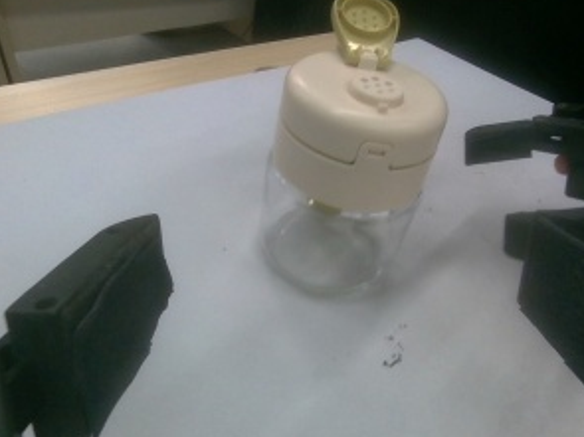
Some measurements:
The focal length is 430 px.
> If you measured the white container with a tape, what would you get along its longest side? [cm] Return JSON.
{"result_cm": 15.7}
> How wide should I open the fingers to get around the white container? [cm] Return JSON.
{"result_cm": 7.1}
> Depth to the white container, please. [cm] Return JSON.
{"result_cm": 17.8}
